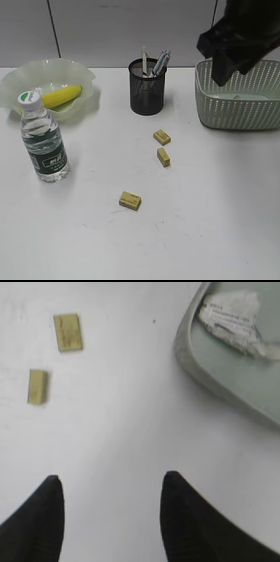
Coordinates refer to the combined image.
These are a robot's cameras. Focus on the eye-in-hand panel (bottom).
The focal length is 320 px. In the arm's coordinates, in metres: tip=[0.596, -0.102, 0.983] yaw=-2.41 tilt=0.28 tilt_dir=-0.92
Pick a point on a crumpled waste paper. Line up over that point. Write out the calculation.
Crumpled waste paper: at (242, 322)
Spot straight below the gripper: (105, 423)
Offset right in the picture ≈ 0.120 m
Offset up in the picture ≈ 0.092 m
Picture right, in the arm's axes = (cos(yaw), sin(yaw)) = (cos(-2.41), sin(-2.41)) = (-0.744, -0.668)
Picture up, in the arm's axes = (-sin(yaw), cos(yaw)) = (0.668, -0.744)
Move = offset right × picture right + offset up × picture up = 0.120 × (-0.744, -0.668) + 0.092 × (0.668, -0.744) = (-0.028, -0.149) m
New position = tip + move = (0.596, -0.102) + (-0.028, -0.149) = (0.568, -0.251) m
Distance to move = √((-0.028)² + (-0.149)²) = 0.152 m
Lined up already (within 0.02 m)? 0.152 ≥ 0.02, so no
